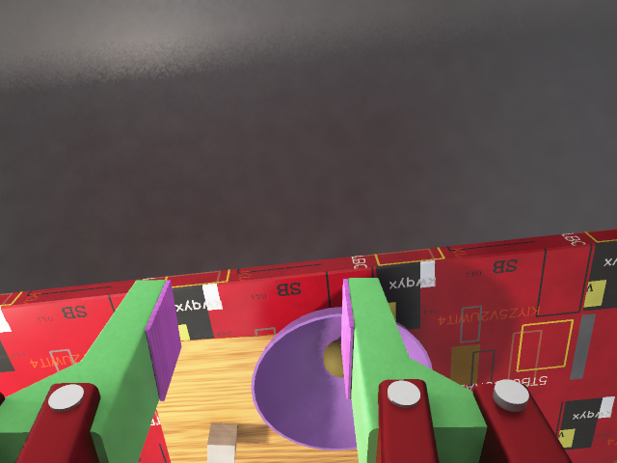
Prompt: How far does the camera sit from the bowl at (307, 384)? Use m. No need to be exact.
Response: 0.56 meters.

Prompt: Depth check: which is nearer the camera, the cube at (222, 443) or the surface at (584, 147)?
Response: The cube at (222, 443), it seems.

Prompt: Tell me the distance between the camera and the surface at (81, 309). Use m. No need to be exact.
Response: Around 0.51 meters.

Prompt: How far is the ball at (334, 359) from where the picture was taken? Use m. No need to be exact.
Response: I'd estimate 0.50 meters.

